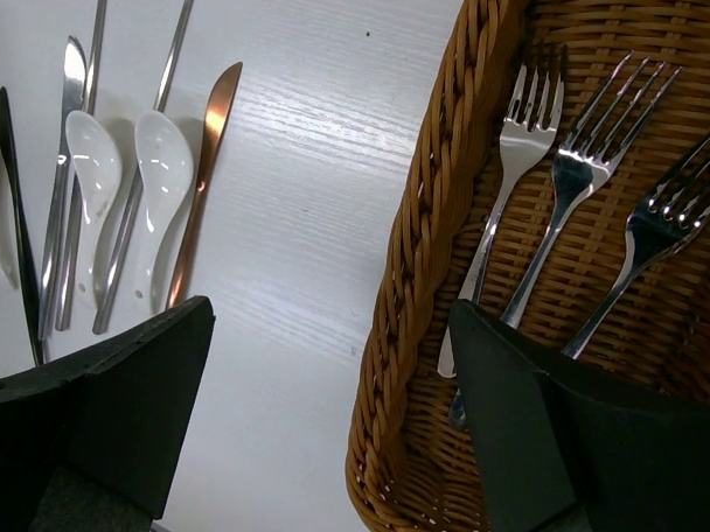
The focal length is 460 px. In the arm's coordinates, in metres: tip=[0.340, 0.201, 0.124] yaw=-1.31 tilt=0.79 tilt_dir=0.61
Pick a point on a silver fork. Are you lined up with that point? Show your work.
Silver fork: at (665, 223)
Going straight down, the gripper lands at: (400, 257)
Error right in the picture ~ 0.120 m
Error up in the picture ~ 0.023 m
Picture right, in the arm's axes = (cos(yaw), sin(yaw)) = (cos(-1.31), sin(-1.31)) = (0.258, -0.966)
Picture up, in the arm's axes = (-sin(yaw), cos(yaw)) = (0.966, 0.258)
Move = error right * picture right + error up * picture up = 0.120 * (0.258, -0.966) + 0.023 * (0.966, 0.258) = (0.053, -0.110) m
Target = tip + move = (0.340, 0.201) + (0.053, -0.110) = (0.393, 0.091) m
Distance to move = sqrt(0.053**2 + (-0.110)**2) = 0.122 m
Lined up (within 0.02 m)? 0.122 >= 0.02, so no
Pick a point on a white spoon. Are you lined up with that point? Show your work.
White spoon: at (94, 149)
Going straight down, the gripper lands at: (400, 257)
Error right in the picture ~ -0.188 m
Error up in the picture ~ 0.060 m
Picture right, in the arm's axes = (cos(yaw), sin(yaw)) = (cos(-1.31), sin(-1.31)) = (0.258, -0.966)
Picture up, in the arm's axes = (-sin(yaw), cos(yaw)) = (0.966, 0.258)
Move = error right * picture right + error up * picture up = -0.188 * (0.258, -0.966) + 0.060 * (0.966, 0.258) = (0.009, 0.197) m
Target = tip + move = (0.340, 0.201) + (0.009, 0.197) = (0.349, 0.398) m
Distance to move = sqrt(0.009**2 + 0.197**2) = 0.197 m
Lined up (within 0.02 m)? 0.197 >= 0.02, so no
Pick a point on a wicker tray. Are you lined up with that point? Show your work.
Wicker tray: at (412, 478)
Going straight down, the gripper lands at: (400, 257)
Error right in the picture ~ 0.016 m
Error up in the picture ~ -0.109 m
Picture right, in the arm's axes = (cos(yaw), sin(yaw)) = (cos(-1.31), sin(-1.31)) = (0.258, -0.966)
Picture up, in the arm's axes = (-sin(yaw), cos(yaw)) = (0.966, 0.258)
Move = error right * picture right + error up * picture up = 0.016 * (0.258, -0.966) + (-0.109) * (0.966, 0.258) = (-0.101, -0.044) m
Target = tip + move = (0.340, 0.201) + (-0.101, -0.044) = (0.239, 0.157) m
Distance to move = sqrt((-0.101)**2 + (-0.044)**2) = 0.110 m
Lined up (within 0.02 m)? 0.110 >= 0.02, so no
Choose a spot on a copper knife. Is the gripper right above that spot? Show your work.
Copper knife: at (223, 93)
Going straight down, the gripper lands at: (400, 257)
Error right in the picture ~ -0.104 m
Error up in the picture ~ 0.091 m
Picture right, in the arm's axes = (cos(yaw), sin(yaw)) = (cos(-1.31), sin(-1.31)) = (0.258, -0.966)
Picture up, in the arm's axes = (-sin(yaw), cos(yaw)) = (0.966, 0.258)
Move = error right * picture right + error up * picture up = -0.104 * (0.258, -0.966) + 0.091 * (0.966, 0.258) = (0.061, 0.124) m
Target = tip + move = (0.340, 0.201) + (0.061, 0.124) = (0.401, 0.325) m
Distance to move = sqrt(0.061**2 + 0.124**2) = 0.138 m
Lined up (within 0.02 m)? 0.138 >= 0.02, so no
